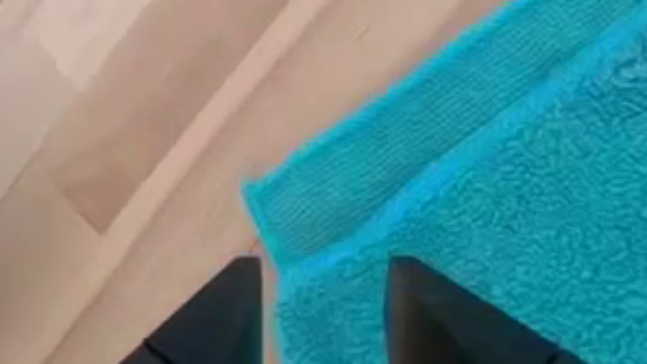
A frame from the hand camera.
Give me the range from the camera to the spot at 20,216. Use centimetres. No need to be exact.

24 cm.

Q: distance between the spot at 635,282 and the spot at 190,288? Use centimetres. No need to be exact.

12 cm.

Please report the distance between the lens and the spot at 423,59. Use centimetres. No need to be exact.

20 cm.

In the actual world, the spot at 125,271 is how far from the spot at 423,59? Use centimetres. No need to be exact.

11 cm.

What distance separates the spot at 151,7 from the spot at 20,216? Use centimetres. No need to be exact.

9 cm.

Give me the range from the camera to the spot at 635,282. Use centimetres. No need to be exact.

16 cm.

Compute the depth of the spot at 79,208 in camera coordinates. Use centimetres. No need to be exact.

23 cm.

I'd like the distance from the camera to the spot at 125,271. Use centimetres. No need to be exact.

22 cm.

